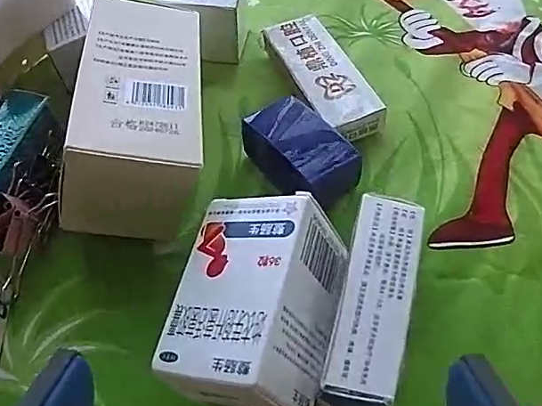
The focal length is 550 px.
I want to know how far the white medicine box located at (254, 305) is from the slim white box located at (375, 305). [inches]
I'd say 1.6 inches.

Longest side of the navy box located at (303, 150) — how long? [inches]
2.0 inches, roughly.

Verify: width of the navy box located at (303, 150) > 0.8 inches? (Y/N)
Y

So which is further, the navy box located at (303, 150) or the slim white box located at (375, 305)?
That would be the navy box.

Please check if the slim white box located at (375, 305)'s width goes beyond 0.4 inches. (Y/N)
Y

